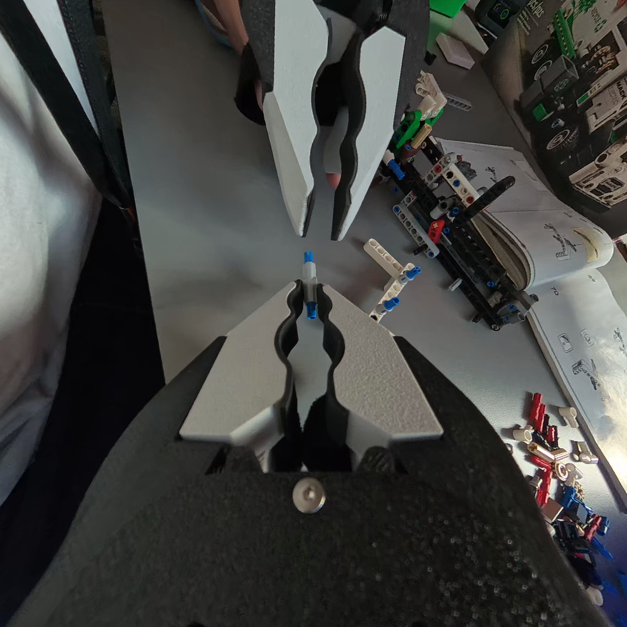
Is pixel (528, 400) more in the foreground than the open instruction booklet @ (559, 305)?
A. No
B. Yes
B.
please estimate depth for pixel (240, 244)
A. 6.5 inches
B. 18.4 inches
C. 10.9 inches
A.
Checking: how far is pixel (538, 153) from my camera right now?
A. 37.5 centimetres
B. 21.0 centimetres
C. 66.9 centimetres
A.
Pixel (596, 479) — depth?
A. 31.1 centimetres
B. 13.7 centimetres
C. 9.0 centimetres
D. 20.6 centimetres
D.
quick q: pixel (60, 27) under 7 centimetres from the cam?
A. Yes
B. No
B.
